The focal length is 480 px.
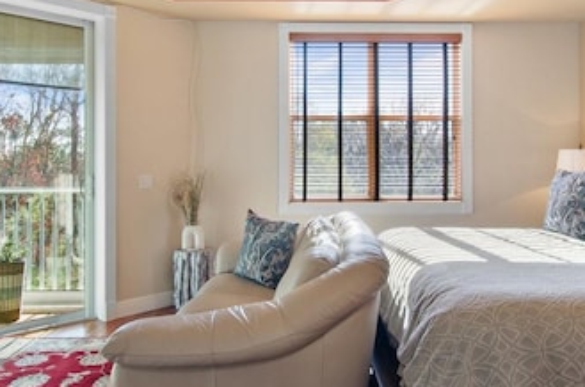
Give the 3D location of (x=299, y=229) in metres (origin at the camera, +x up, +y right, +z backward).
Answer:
(-0.22, 0.05, -3.05)

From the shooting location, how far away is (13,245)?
3.63 meters

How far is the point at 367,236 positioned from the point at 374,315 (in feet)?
1.90

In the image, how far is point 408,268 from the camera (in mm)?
2228

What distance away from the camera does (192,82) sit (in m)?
4.24

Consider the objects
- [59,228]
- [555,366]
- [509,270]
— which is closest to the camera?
[555,366]

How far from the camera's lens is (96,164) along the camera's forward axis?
3872 mm

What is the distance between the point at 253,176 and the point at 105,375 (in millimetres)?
2025

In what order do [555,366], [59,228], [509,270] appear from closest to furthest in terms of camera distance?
[555,366]
[509,270]
[59,228]

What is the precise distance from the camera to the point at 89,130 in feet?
12.7

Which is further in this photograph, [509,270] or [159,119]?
[159,119]

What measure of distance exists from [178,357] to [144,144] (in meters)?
2.74

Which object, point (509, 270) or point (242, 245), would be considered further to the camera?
point (242, 245)

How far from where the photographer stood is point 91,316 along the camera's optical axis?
12.8ft

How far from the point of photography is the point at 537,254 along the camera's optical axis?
2.29m

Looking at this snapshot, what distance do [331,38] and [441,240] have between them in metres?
2.30

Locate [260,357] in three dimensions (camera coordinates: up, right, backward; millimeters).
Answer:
(-534, -103, -1602)

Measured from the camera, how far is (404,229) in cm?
319

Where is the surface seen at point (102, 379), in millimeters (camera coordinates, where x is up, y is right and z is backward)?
(-1046, -1076, -2806)

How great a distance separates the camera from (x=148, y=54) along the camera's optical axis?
157 inches

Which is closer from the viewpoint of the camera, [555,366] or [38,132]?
[555,366]

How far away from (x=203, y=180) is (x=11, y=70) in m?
1.67

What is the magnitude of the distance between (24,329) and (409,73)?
12.2ft
